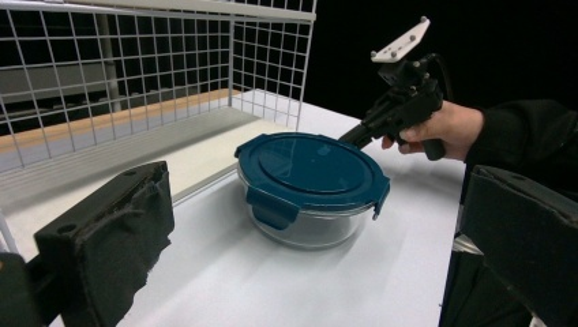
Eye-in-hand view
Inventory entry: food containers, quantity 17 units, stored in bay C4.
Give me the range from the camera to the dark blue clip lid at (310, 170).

Approx. 289 mm

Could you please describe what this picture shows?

A round clear container with a blue clip-on lid sits on a white surface beside a wire rack, while a person's hand holds a black device in the background.

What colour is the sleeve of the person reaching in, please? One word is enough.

Black

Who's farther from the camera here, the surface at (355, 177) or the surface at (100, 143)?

The surface at (100, 143)

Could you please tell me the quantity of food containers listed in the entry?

17 units

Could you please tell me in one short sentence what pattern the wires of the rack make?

The wires form a grid of rectangles.

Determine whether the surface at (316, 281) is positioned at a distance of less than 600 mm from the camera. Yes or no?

Yes

